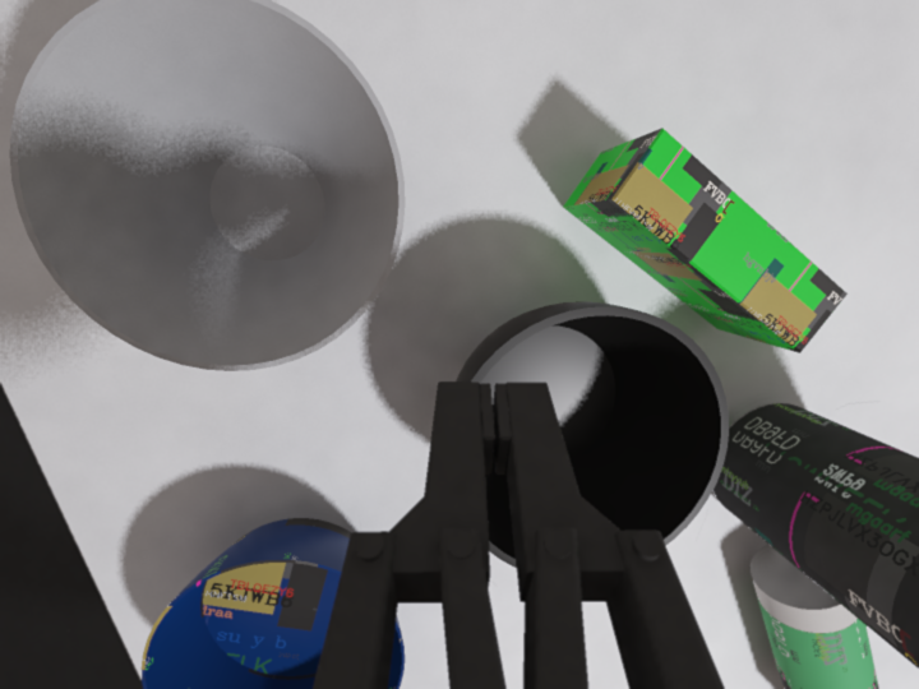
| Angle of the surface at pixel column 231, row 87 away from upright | 29° |
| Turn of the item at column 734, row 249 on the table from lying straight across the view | 35° |
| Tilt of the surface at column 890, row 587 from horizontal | 90° |
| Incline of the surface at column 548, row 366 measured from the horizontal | 0° |
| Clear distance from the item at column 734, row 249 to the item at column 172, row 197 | 7.1 centimeters |
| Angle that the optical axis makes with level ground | 75° |
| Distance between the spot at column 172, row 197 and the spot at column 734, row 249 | 20.6 centimeters |
